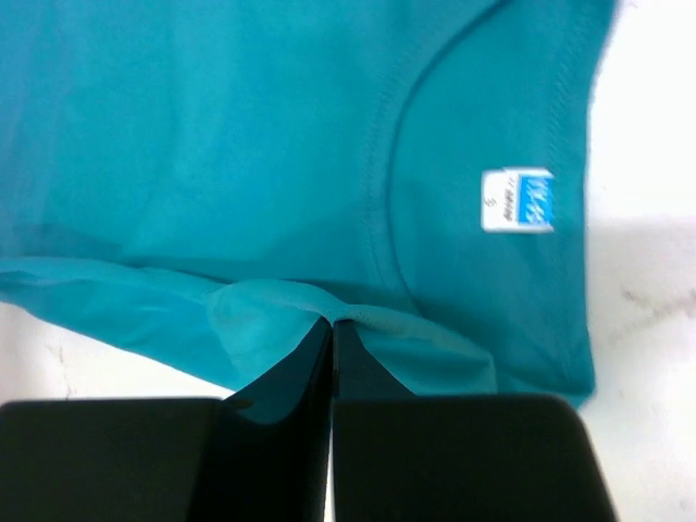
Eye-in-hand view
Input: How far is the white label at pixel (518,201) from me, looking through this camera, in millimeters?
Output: Looks like 179 mm.
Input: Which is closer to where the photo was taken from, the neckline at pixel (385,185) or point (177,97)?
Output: The neckline at pixel (385,185), it seems.
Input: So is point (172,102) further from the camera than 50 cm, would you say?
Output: no
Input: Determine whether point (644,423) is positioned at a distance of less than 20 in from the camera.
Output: yes
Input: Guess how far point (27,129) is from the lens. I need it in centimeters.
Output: About 37.7 cm.
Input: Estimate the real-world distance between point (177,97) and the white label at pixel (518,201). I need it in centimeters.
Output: Roughly 22.3 cm.
